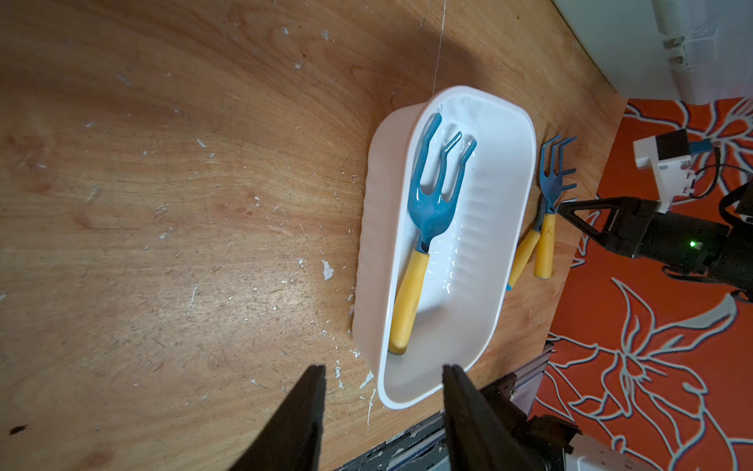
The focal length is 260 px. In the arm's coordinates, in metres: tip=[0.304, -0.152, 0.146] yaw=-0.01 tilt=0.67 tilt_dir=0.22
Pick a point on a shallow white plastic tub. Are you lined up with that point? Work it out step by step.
Shallow white plastic tub: at (471, 252)
Going straight down, the gripper lands at: (273, 253)
Offset right in the picture ≈ 0.206 m
Offset up in the picture ≈ -0.044 m
Picture right, in the arm's axes = (cos(yaw), sin(yaw)) = (cos(-0.01), sin(-0.01)) = (1.000, -0.010)
Picture up, in the arm's axes = (-sin(yaw), cos(yaw)) = (0.010, 1.000)
Move = offset right × picture right + offset up × picture up = 0.206 × (1.000, -0.010) + (-0.044) × (0.010, 1.000) = (0.206, -0.046) m
Target = tip + move = (0.304, -0.152) + (0.206, -0.046) = (0.510, -0.198) m
Length of the move = √(0.206² + (-0.046)²) = 0.211 m
Lined up (within 0.02 m)? 0.211 ≥ 0.02, so no
